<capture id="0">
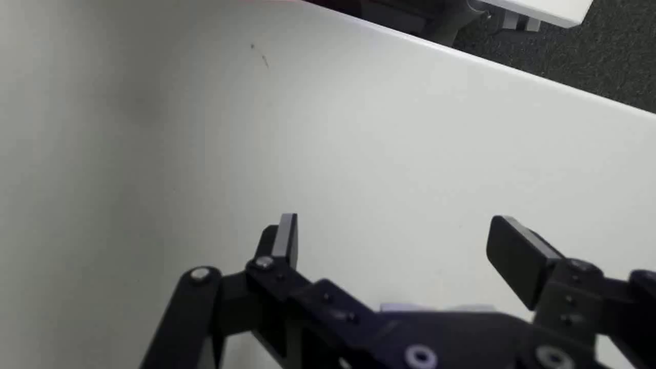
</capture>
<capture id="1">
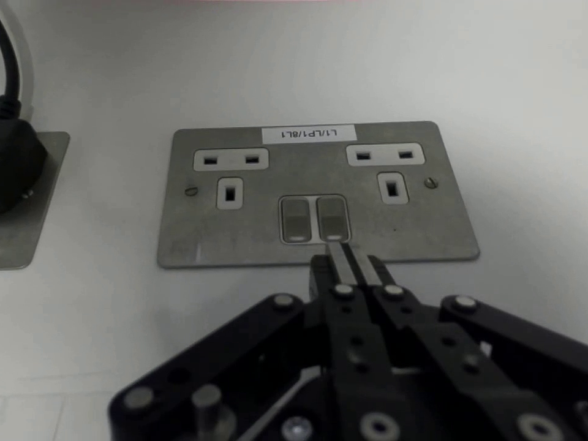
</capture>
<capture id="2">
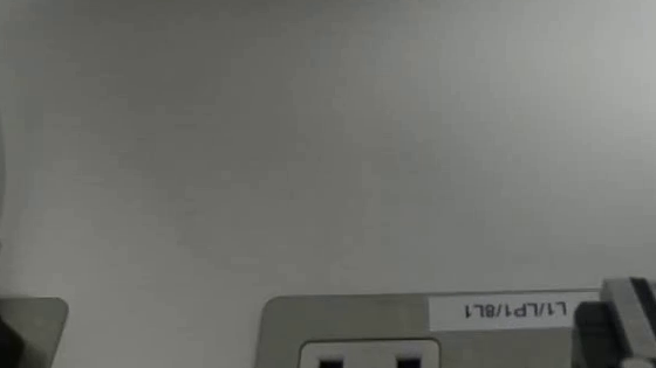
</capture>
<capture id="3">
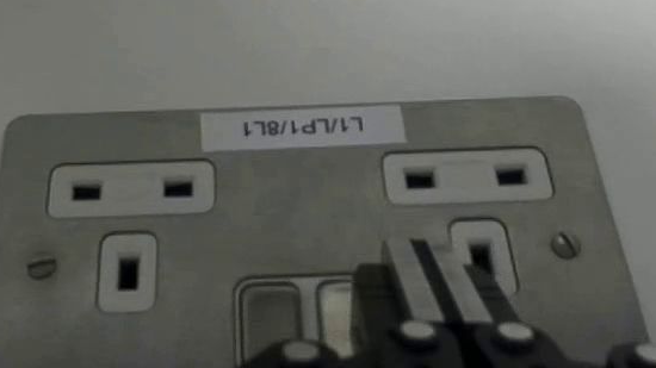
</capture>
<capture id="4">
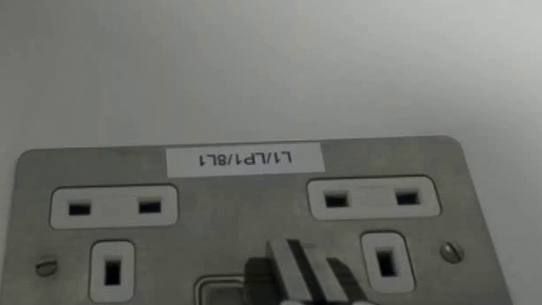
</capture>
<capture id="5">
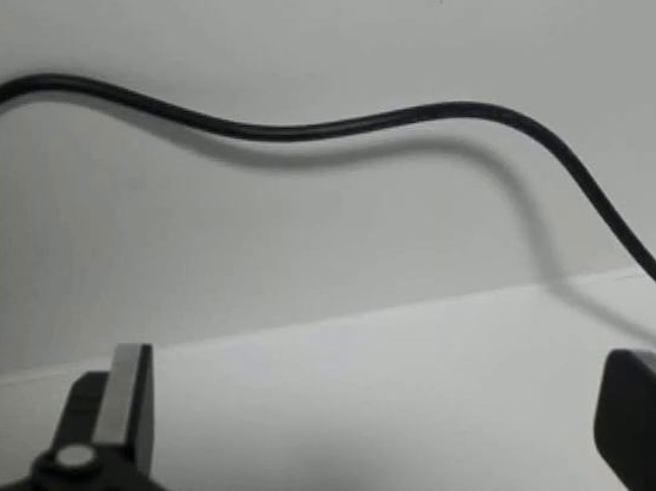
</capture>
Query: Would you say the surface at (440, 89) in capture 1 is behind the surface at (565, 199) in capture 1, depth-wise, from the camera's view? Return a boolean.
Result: true
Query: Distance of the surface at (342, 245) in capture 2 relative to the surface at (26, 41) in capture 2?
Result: approx 6.4 inches
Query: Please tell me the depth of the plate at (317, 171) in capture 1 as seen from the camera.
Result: 8.6 inches, roughly.
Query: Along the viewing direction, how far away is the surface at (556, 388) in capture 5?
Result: Somewhere near 16.7 inches.
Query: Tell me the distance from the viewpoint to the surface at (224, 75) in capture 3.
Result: Approximately 8.5 inches.
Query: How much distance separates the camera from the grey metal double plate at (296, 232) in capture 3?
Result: That's 7.6 inches.
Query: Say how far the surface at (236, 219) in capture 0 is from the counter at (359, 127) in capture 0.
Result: My estimate is 5.0 inches.
